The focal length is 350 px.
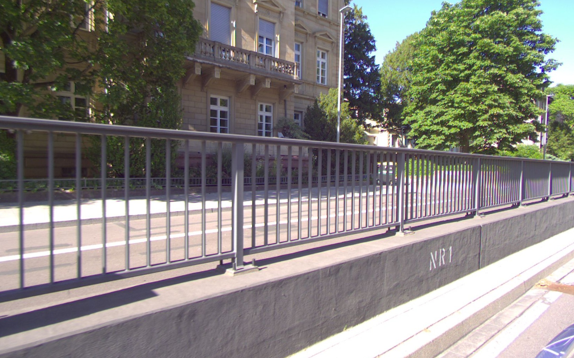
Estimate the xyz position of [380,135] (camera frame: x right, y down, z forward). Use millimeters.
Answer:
(12312, -5560, 47237)

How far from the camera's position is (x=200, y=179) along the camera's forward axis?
13.2 meters

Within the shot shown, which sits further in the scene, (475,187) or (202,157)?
(202,157)

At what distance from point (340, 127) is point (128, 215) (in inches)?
561

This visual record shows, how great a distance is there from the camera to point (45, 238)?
5.98m

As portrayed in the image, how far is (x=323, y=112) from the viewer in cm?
2052

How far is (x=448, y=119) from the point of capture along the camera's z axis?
1000 inches

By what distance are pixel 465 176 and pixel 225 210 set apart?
240 inches

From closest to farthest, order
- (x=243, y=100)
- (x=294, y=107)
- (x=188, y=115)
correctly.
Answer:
(x=188, y=115) → (x=243, y=100) → (x=294, y=107)

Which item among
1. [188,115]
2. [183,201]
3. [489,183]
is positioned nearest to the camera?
[489,183]

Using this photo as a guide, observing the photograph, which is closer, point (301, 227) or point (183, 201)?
point (301, 227)

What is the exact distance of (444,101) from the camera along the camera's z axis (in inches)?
1224

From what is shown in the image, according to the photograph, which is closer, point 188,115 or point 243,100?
point 188,115

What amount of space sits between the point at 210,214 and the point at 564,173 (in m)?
9.70

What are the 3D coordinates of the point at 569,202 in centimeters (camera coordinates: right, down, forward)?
(694, 56, 898)

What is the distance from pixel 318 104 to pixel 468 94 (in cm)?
1058

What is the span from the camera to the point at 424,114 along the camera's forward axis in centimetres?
2724

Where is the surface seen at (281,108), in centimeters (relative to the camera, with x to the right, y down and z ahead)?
(-30, -379, 1956)

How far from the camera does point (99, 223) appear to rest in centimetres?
743

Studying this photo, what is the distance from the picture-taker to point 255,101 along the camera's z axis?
60.2 feet

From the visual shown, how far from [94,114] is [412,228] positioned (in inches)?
443

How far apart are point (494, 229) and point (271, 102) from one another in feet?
49.7

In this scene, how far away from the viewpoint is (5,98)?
7849 millimetres
